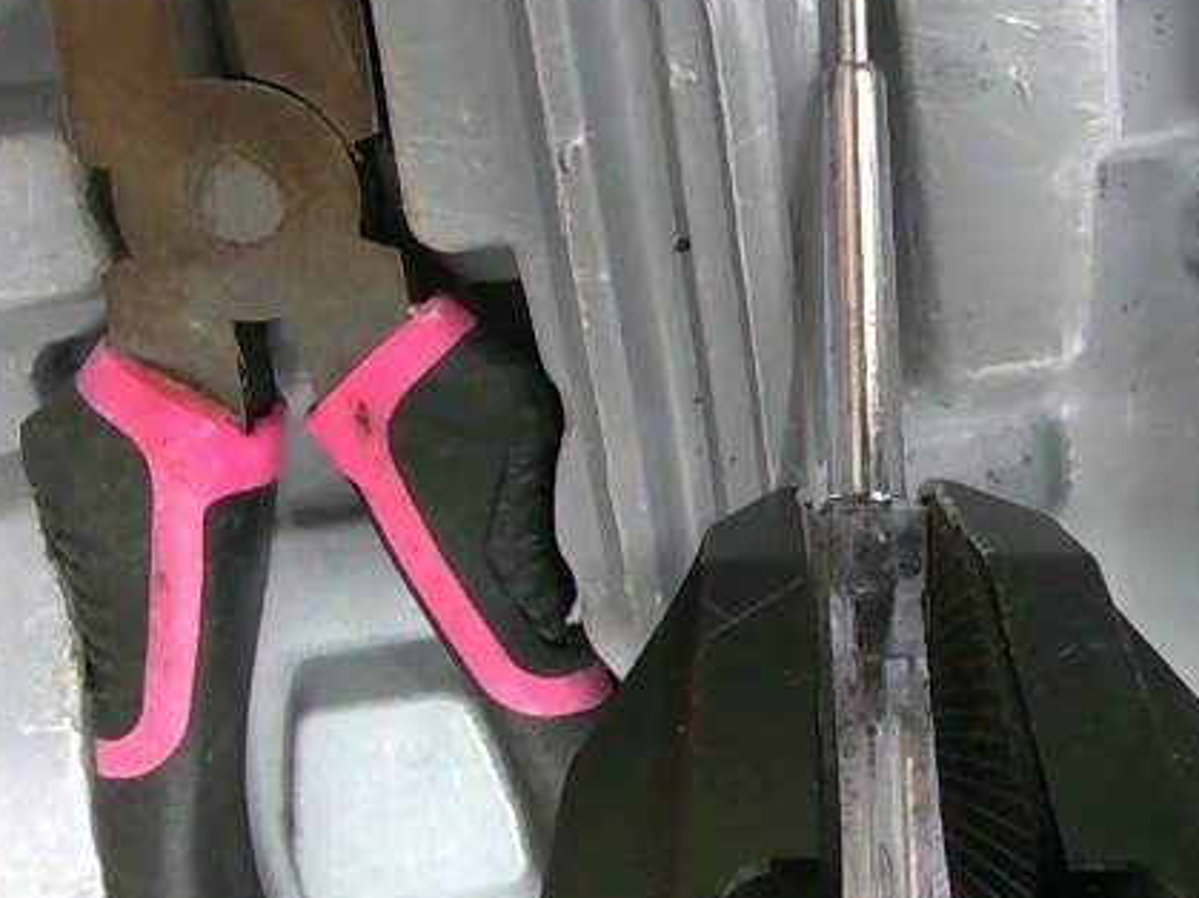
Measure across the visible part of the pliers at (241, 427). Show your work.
Real span ~ 4.8 cm
Edges: (28, 469), (533, 370)
Span in pixels = sqrt((533 - 28)**2 + (469 - 370)**2) = 515 px
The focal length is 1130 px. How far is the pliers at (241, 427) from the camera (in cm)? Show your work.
Depth = focal length * real span / span in pixels = 1130 * 4.8 / 515 = 10.5 cm
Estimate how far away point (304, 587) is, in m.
0.116
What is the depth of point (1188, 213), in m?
0.112
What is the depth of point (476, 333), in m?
0.105
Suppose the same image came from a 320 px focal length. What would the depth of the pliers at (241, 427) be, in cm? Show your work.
Depth = focal length * real span / span in pixels = 320 * 4.8 / 515 = 3.0 cm
